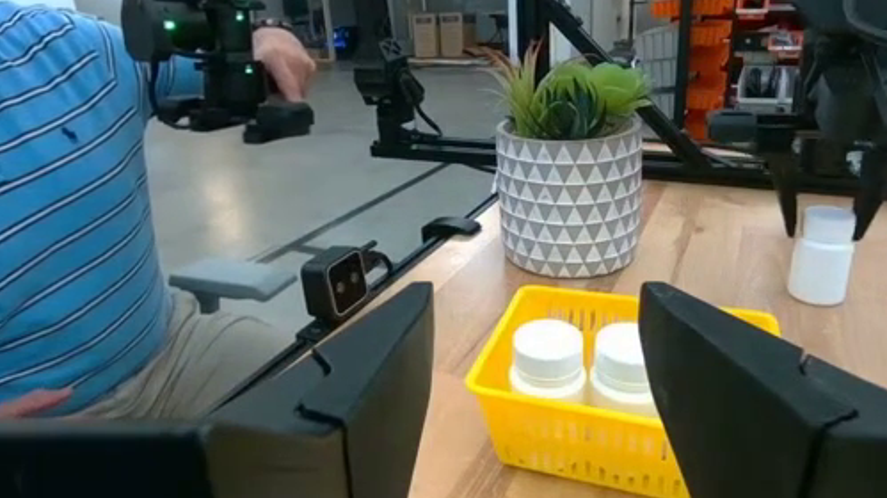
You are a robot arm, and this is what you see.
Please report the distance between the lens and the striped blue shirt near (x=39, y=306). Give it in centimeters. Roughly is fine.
Roughly 48 cm
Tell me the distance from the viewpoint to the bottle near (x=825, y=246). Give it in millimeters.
Roughly 428 mm
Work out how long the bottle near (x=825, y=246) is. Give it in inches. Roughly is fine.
Roughly 3 in
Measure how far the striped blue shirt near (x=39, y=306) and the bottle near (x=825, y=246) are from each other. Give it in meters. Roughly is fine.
Roughly 0.63 m
